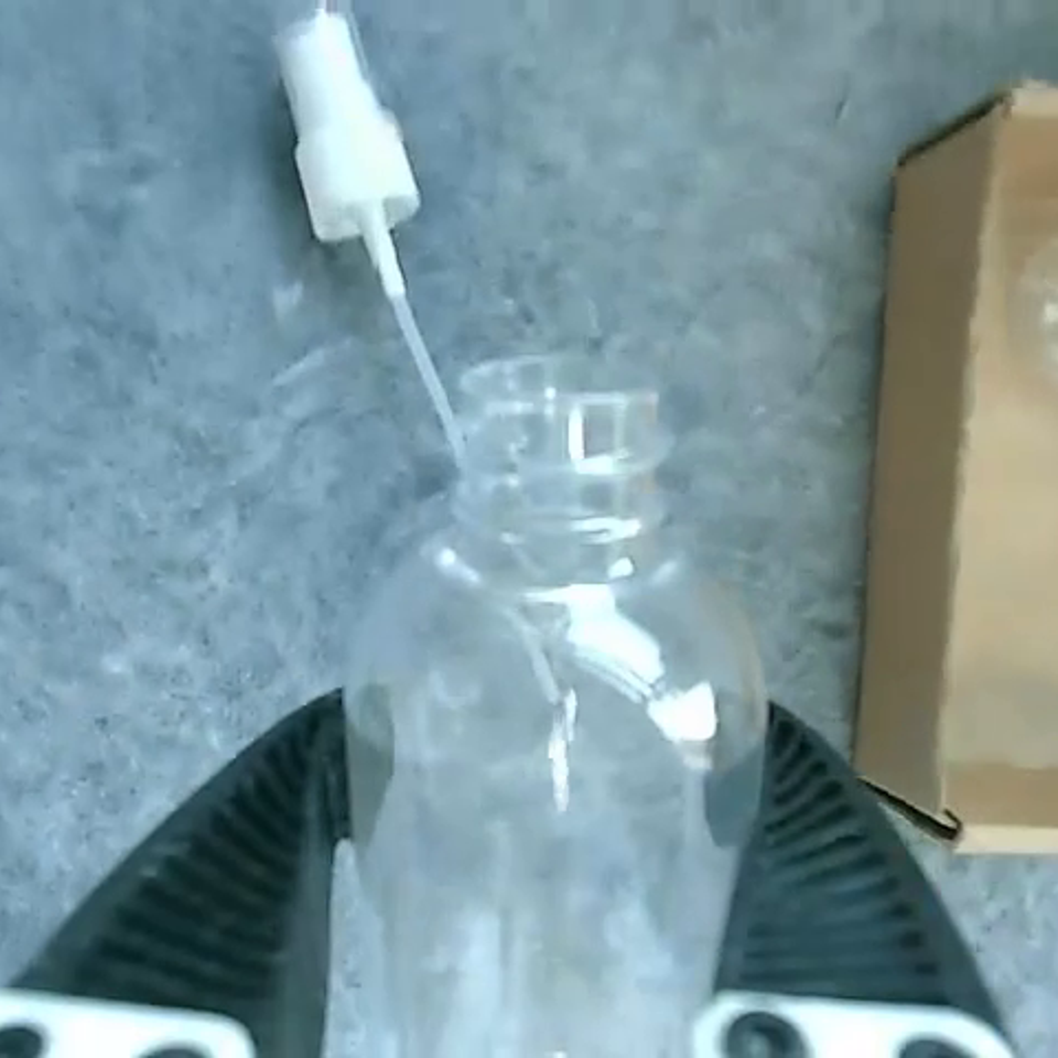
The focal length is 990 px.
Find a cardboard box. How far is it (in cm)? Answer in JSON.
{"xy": [1023, 684], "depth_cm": 25.1}
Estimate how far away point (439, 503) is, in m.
0.228
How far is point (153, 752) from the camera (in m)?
0.219
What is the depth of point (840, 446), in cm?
24.3
